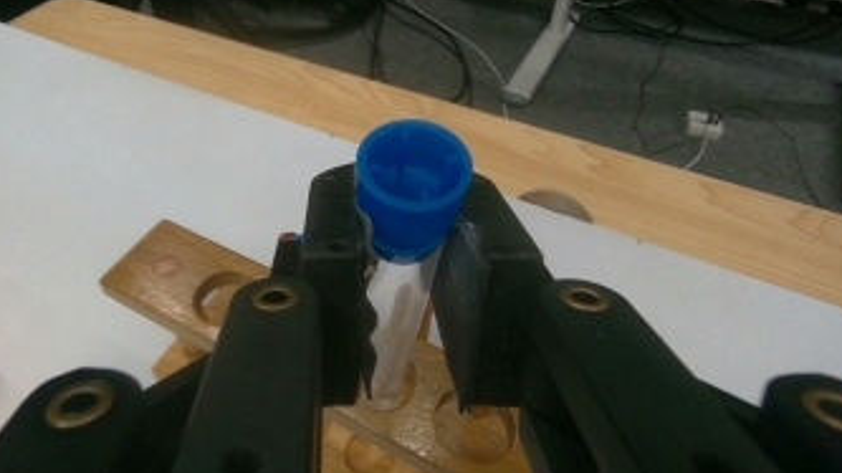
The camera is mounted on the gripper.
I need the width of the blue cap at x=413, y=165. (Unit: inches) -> 0.5
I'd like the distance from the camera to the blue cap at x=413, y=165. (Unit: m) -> 0.076
